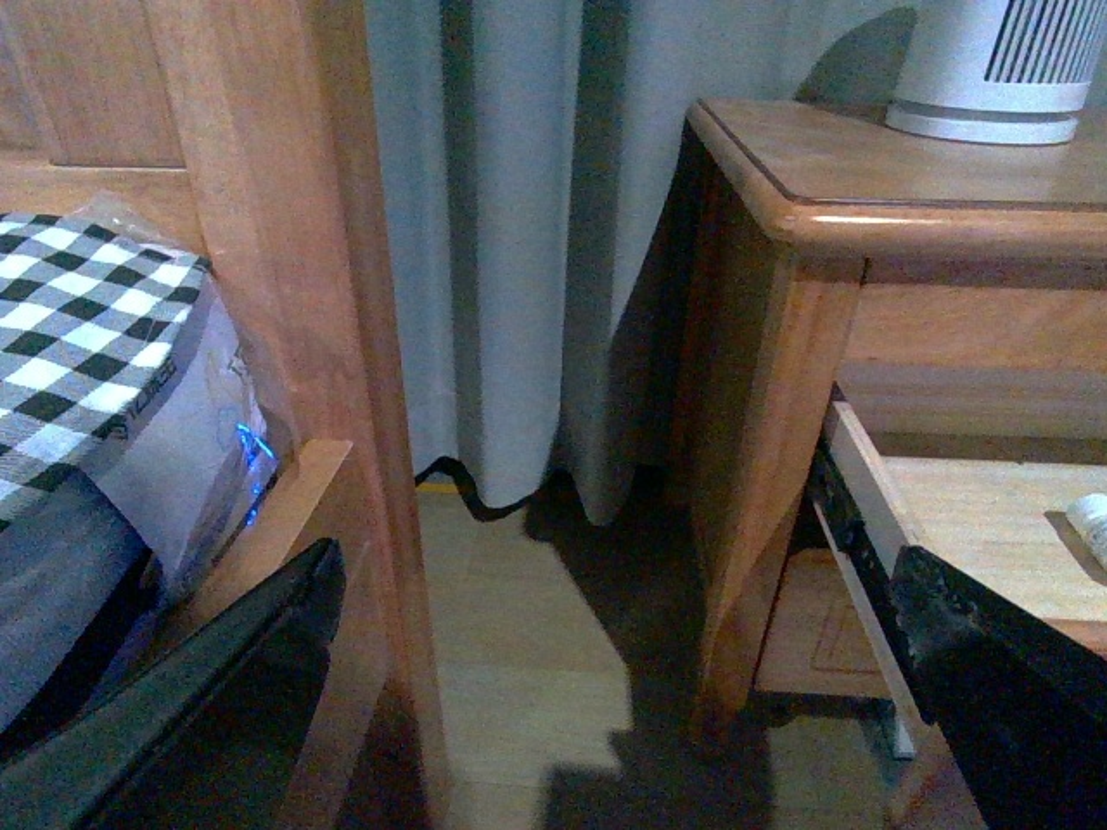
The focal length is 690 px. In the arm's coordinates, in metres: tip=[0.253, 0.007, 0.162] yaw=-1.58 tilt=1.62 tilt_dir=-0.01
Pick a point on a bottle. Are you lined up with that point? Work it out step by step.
Bottle: pixel (1090, 529)
Spot straight below the gripper: below the image
Error right in the image ≈ 0.276 m
Error up in the image ≈ 0.213 m
Image right, in the arm's axes = (cos(yaw), sin(yaw)) = (cos(-1.58), sin(-1.58)) = (-0.009, -1.000)
Image up, in the arm's axes = (-sin(yaw), cos(yaw)) = (1.000, -0.009)
Move = error right × image right + error up × image up = 0.276 × (-0.009, -1.000) + 0.213 × (1.000, -0.009) = (0.211, -0.278) m
Target = tip + move = (0.253, 0.007) + (0.211, -0.278) = (0.464, -0.271) m
Distance to move = √(0.211² + (-0.278)²) = 0.349 m
Lined up (within 0.02 m)? 0.349 ≥ 0.02, so no
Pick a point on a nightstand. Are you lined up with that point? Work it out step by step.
Nightstand: pixel (761, 381)
Spot straight below the gripper: below the image
Error right in the image ≈ 0.118 m
Error up in the image ≈ 0.298 m
Image right, in the arm's axes = (cos(yaw), sin(yaw)) = (cos(-1.58), sin(-1.58)) = (-0.009, -1.000)
Image up, in the arm's axes = (-sin(yaw), cos(yaw)) = (1.000, -0.009)
Move = error right × image right + error up × image up = 0.118 × (-0.009, -1.000) + 0.298 × (1.000, -0.009) = (0.297, -0.121) m
Target = tip + move = (0.253, 0.007) + (0.297, -0.121) = (0.550, -0.114) m
Distance to move = √(0.297² + (-0.121)²) = 0.321 m
Lined up (within 0.02 m)? 0.321 ≥ 0.02, so no
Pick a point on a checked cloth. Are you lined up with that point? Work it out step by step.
Checked cloth: pixel (87, 329)
Spot straight below the gripper: below the image
Error right in the image ≈ -0.161 m
Error up in the image ≈ 0.135 m
Image right, in the arm's axes = (cos(yaw), sin(yaw)) = (cos(-1.58), sin(-1.58)) = (-0.009, -1.000)
Image up, in the arm's axes = (-sin(yaw), cos(yaw)) = (1.000, -0.009)
Move = error right × image right + error up × image up = -0.161 × (-0.009, -1.000) + 0.135 × (1.000, -0.009) = (0.136, 0.160) m
Target = tip + move = (0.253, 0.007) + (0.136, 0.160) = (0.389, 0.167) m
Distance to move = √(0.136² + 0.160²) = 0.210 m
Lined up (within 0.02 m)? 0.210 ≥ 0.02, so no
